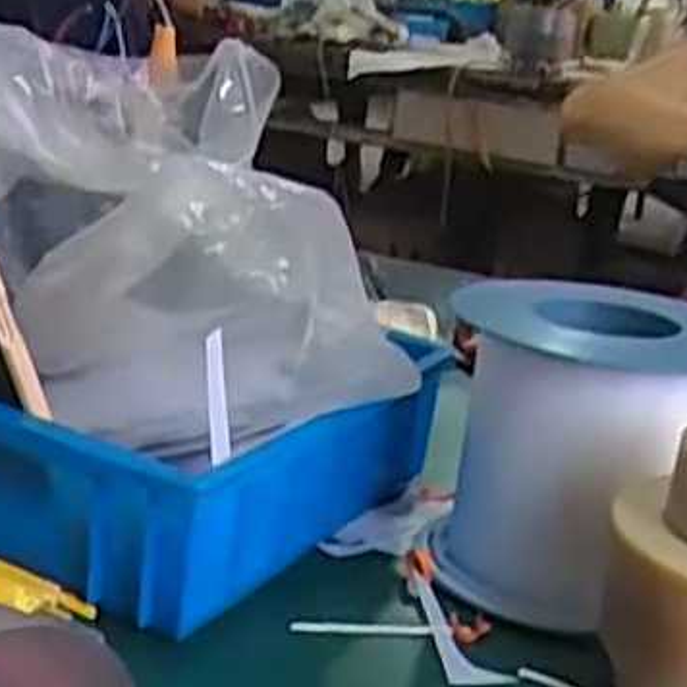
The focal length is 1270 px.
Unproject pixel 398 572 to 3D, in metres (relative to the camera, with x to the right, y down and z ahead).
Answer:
(0.029, 0.119, 0.659)

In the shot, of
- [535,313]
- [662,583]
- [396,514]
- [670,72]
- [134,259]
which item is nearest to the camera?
[662,583]

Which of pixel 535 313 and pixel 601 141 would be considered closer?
pixel 535 313

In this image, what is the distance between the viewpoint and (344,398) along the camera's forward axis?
0.623 metres

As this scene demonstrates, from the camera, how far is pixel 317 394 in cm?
61.6

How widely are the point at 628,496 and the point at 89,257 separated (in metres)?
0.264

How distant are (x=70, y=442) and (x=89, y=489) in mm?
24

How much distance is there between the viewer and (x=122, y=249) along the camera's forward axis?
0.580 metres

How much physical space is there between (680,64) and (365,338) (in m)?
0.757

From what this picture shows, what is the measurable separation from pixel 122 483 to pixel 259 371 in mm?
103

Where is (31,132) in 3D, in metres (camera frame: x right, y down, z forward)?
(-0.148, -0.100, 0.604)

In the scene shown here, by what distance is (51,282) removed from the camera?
59.4cm

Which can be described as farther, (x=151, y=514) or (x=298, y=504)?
(x=298, y=504)

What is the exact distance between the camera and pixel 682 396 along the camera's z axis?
2.001 ft

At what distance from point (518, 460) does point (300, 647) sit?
0.484ft

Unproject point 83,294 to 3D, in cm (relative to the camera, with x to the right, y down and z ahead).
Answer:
(-12.1, -2.3, 59.3)

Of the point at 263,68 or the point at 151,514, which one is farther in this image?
the point at 263,68

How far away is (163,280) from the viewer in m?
0.588

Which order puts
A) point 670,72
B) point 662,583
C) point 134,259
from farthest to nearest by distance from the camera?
1. point 670,72
2. point 134,259
3. point 662,583

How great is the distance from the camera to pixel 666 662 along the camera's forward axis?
0.529 metres

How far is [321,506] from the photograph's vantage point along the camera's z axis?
663mm

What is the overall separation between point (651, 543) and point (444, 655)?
115mm

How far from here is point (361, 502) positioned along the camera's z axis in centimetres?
71.4
